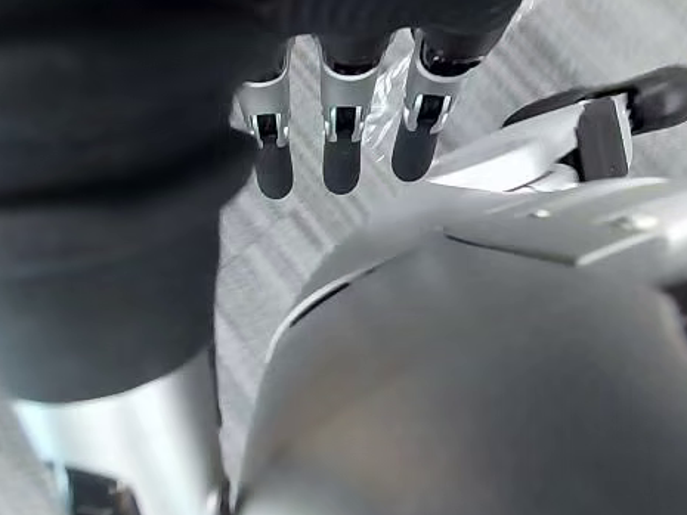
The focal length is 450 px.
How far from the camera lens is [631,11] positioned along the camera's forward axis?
552 millimetres

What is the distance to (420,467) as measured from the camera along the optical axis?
0.235 feet

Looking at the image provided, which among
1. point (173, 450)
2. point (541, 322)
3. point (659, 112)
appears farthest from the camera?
point (659, 112)

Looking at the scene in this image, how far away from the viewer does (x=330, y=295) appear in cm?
11.7

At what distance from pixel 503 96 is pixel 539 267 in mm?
527

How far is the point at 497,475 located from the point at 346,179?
158mm

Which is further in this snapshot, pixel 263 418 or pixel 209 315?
pixel 263 418

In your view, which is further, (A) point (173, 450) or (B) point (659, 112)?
(B) point (659, 112)

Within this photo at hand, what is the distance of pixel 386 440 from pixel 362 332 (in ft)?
0.09

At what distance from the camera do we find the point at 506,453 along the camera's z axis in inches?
2.75

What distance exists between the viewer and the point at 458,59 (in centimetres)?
13.0

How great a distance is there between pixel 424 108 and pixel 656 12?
0.54 m

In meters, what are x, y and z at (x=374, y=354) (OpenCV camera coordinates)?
(0.006, 0.020, 0.093)

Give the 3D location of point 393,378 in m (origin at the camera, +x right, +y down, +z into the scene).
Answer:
(0.010, 0.023, 0.087)

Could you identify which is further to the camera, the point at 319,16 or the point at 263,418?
the point at 263,418

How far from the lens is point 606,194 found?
0.14m

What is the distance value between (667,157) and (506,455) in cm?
58.5

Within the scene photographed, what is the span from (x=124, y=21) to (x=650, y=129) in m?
0.56

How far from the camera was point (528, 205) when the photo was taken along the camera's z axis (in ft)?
0.46

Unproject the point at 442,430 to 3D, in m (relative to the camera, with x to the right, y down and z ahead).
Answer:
(0.016, 0.029, 0.076)

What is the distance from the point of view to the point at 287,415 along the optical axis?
8.9 centimetres

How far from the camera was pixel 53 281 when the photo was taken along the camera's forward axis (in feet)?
0.13

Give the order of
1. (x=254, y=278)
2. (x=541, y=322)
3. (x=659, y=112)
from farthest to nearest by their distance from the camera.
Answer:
1. (x=254, y=278)
2. (x=659, y=112)
3. (x=541, y=322)
